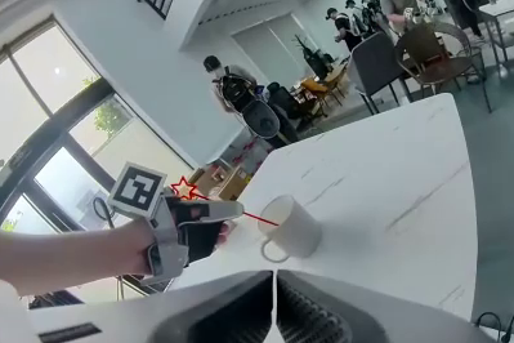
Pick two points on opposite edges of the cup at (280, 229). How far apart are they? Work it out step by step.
Physical size ≈ 11.1 cm
Opposite edges: (263, 212), (307, 256)
Apparent size = √((307 - 263)² + (256 - 212)²) = 62 px
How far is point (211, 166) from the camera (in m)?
2.499
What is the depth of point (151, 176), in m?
0.232
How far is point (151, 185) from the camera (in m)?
0.226
